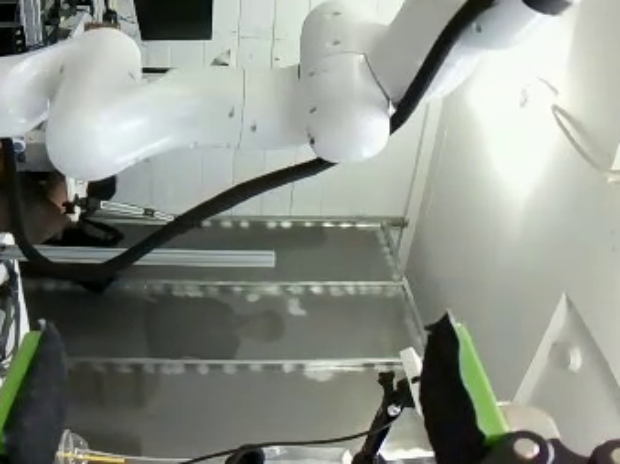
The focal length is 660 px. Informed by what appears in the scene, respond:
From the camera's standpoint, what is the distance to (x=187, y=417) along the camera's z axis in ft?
10.08

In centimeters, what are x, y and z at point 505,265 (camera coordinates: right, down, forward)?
(89.6, 16.3, 295.0)

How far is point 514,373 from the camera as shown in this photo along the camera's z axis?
2.80 meters

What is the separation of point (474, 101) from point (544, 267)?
1050 millimetres

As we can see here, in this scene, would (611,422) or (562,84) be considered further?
(562,84)

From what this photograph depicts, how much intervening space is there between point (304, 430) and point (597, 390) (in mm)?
1424

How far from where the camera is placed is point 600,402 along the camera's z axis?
2.18 m

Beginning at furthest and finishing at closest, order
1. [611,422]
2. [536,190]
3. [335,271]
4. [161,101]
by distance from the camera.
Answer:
[335,271] → [536,190] → [611,422] → [161,101]

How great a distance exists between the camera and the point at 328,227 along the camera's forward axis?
14.058 ft

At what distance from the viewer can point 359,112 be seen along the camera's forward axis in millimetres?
687

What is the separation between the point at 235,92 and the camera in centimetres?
76.1

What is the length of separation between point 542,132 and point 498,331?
92.5 cm

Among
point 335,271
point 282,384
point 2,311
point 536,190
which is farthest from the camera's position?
point 335,271

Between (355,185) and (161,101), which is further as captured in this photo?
(355,185)

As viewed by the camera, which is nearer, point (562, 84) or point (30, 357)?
point (30, 357)

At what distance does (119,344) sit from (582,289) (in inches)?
89.46

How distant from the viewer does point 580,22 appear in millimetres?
2321

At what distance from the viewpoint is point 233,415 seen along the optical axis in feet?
10.22

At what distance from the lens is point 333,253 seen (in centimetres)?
411.8

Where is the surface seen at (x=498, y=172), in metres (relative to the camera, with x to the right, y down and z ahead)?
(0.893, -0.264, 3.043)

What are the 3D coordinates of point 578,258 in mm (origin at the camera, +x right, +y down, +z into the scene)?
(1013, 114, 2364)

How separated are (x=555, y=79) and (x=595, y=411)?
1288 millimetres

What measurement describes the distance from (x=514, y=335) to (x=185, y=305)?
1.78m
